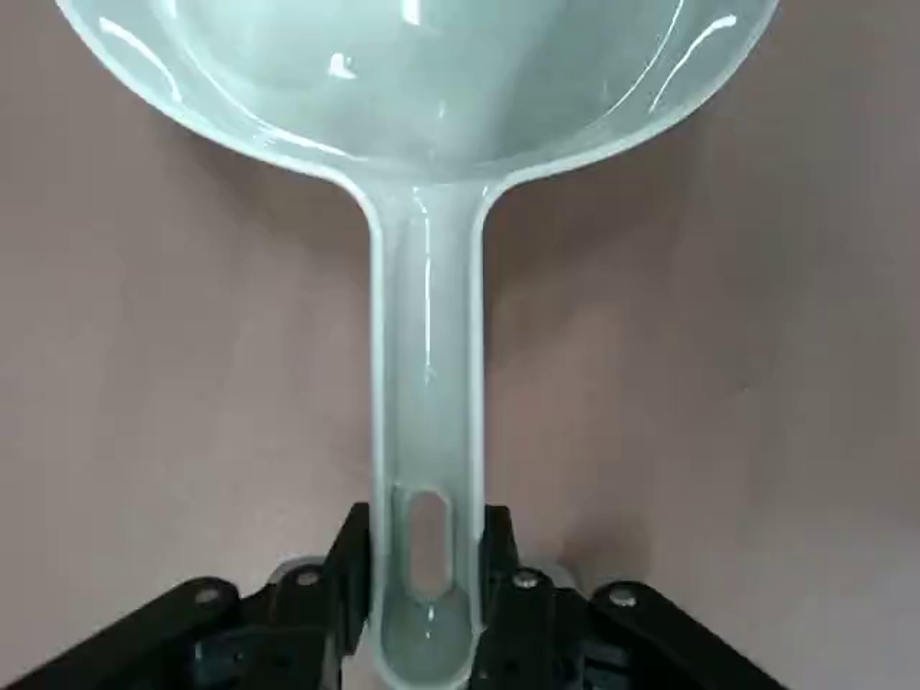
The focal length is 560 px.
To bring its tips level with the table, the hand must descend seven centimetres.
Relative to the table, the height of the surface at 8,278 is zero centimetres.
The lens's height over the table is twenty-two centimetres.
